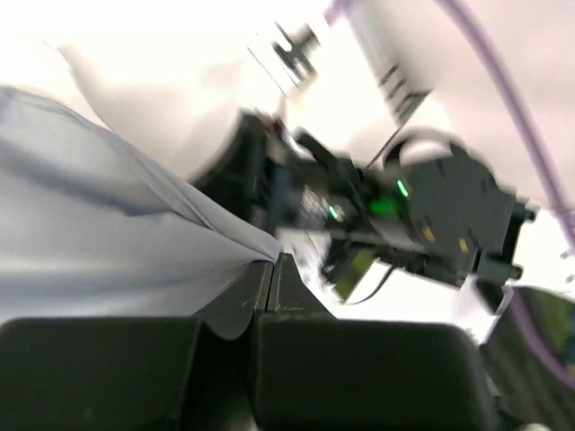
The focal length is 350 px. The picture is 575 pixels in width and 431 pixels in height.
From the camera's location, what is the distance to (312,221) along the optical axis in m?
0.25

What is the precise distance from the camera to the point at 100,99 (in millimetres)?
364

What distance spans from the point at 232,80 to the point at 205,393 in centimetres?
44.2

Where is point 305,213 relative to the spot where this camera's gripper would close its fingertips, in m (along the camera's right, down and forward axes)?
(0.019, -0.020, 0.095)

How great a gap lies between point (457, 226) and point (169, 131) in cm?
33.2

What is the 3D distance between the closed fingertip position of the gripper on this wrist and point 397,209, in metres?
0.08

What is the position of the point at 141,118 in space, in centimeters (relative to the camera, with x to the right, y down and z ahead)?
(-16.1, -11.0, 38.8)

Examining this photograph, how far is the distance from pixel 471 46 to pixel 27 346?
64.5cm

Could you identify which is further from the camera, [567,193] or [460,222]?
[567,193]

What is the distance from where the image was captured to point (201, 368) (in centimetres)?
4.3

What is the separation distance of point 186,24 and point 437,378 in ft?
1.50

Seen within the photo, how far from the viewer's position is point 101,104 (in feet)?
1.20

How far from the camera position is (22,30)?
32.4 centimetres

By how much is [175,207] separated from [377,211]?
0.14 metres

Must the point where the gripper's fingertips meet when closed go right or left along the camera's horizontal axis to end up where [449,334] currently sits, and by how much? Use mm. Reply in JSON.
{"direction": "right", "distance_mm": 21}

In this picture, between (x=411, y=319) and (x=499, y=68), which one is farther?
(x=411, y=319)

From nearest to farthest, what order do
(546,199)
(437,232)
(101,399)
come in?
1. (101,399)
2. (437,232)
3. (546,199)

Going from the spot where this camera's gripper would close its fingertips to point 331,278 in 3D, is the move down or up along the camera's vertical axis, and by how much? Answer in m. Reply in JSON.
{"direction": "down", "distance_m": 0.078}

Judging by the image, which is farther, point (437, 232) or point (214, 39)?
point (214, 39)

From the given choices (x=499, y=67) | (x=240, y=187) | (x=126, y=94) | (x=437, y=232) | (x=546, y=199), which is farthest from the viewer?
(x=546, y=199)

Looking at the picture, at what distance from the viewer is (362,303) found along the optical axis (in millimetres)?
610

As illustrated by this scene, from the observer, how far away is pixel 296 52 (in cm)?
21.4

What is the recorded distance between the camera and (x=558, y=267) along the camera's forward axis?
259 millimetres

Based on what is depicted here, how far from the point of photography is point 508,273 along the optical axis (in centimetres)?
24.9

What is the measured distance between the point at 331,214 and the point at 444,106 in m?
0.52

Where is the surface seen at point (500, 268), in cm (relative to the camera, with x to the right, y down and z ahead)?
(15.1, 3.5, 24.8)

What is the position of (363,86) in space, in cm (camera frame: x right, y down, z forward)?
(12.0, -20.9, 55.7)
